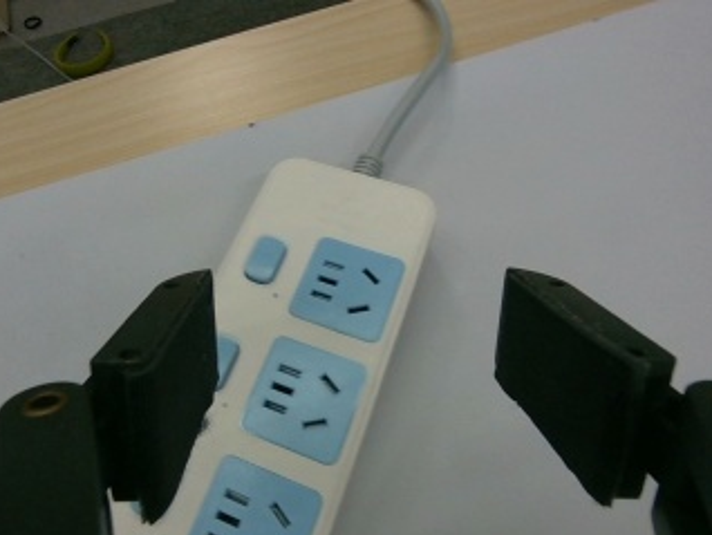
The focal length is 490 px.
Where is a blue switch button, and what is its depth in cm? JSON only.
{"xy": [265, 260], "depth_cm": 18.1}
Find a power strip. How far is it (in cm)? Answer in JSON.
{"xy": [319, 271], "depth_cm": 17.9}
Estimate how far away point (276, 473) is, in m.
0.150
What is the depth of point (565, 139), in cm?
23.5
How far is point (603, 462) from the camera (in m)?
0.074
